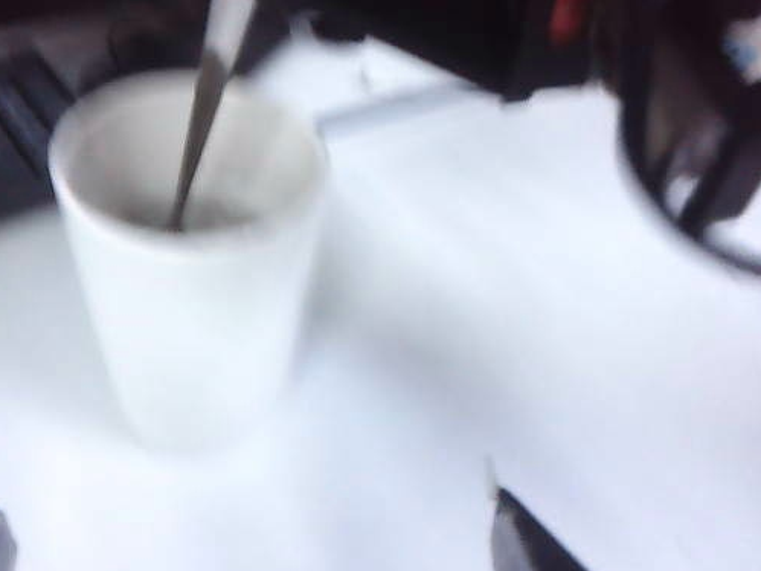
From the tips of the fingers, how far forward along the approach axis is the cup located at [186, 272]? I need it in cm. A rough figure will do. 9 cm
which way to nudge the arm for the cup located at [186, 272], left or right Left
